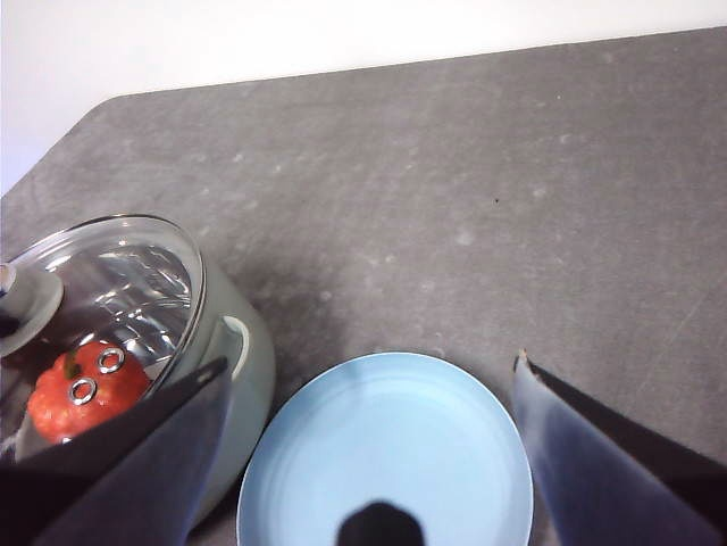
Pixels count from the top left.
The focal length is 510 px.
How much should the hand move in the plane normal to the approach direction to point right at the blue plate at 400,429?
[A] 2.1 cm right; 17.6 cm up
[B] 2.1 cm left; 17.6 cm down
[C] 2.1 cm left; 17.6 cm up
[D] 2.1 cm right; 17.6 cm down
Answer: D
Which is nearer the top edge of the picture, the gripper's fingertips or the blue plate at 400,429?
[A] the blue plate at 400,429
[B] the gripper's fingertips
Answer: B
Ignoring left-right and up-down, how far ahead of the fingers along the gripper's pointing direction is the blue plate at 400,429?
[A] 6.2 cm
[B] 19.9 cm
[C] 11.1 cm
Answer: B
